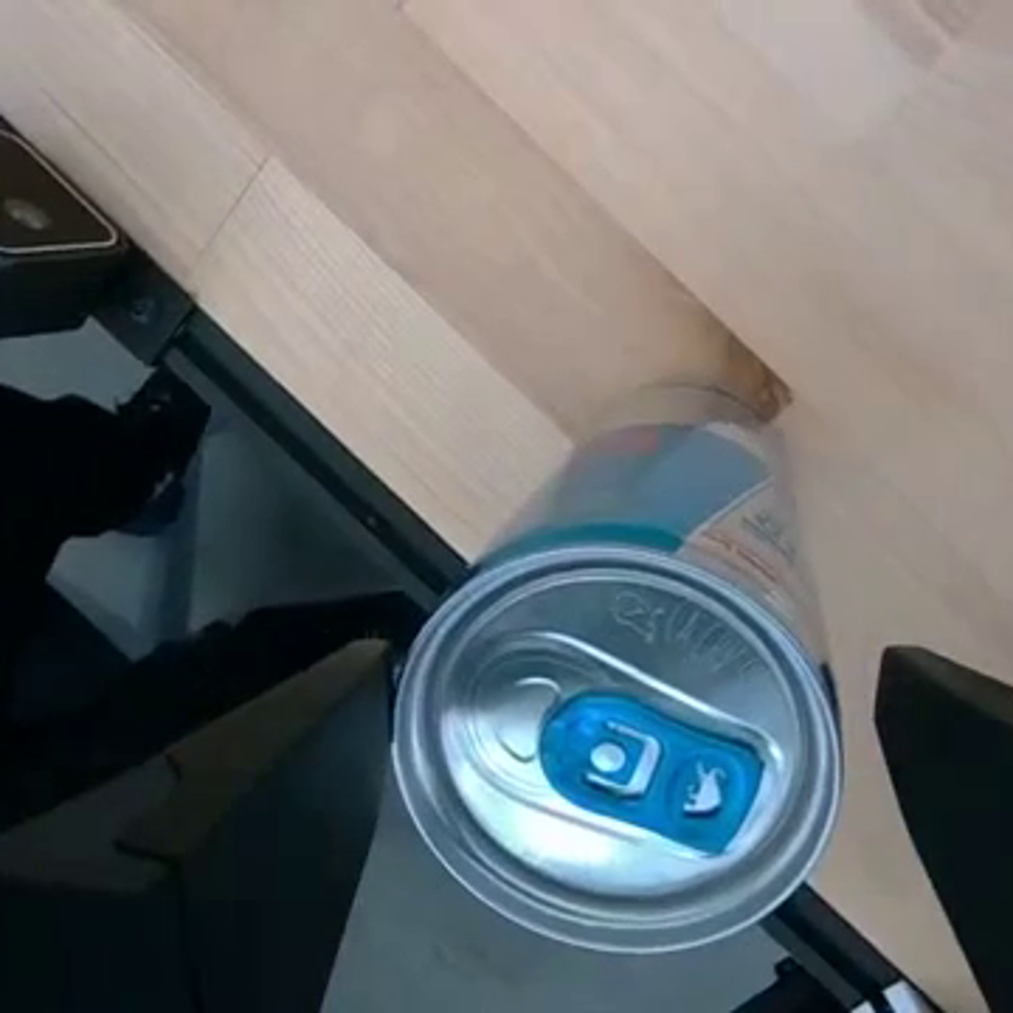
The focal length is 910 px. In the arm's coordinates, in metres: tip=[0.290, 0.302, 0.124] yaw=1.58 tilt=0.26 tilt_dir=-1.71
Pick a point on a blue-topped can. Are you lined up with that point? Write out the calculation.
Blue-topped can: pixel (617, 747)
Where the gripper would land: (643, 663)
Offset right in the picture ≈ -0.001 m
Offset up in the picture ≈ -0.006 m
Picture right, in the arm's axes = (cos(yaw), sin(yaw)) = (cos(1.58), sin(1.58)) = (-0.009, 1.000)
Picture up, in the arm's axes = (-sin(yaw), cos(yaw)) = (-1.000, -0.009)
Move = offset right × picture right + offset up × picture up = -0.001 × (-0.009, 1.000) + (-0.006) × (-1.000, -0.009) = (0.006, -0.001) m
New position = tip + move = (0.290, 0.302) + (0.006, -0.001) = (0.296, 0.301) m
Distance to move = √(0.006² + (-0.001)²) = 0.006 m
Lined up (within 0.02 m)? 0.006 < 0.02, so yes
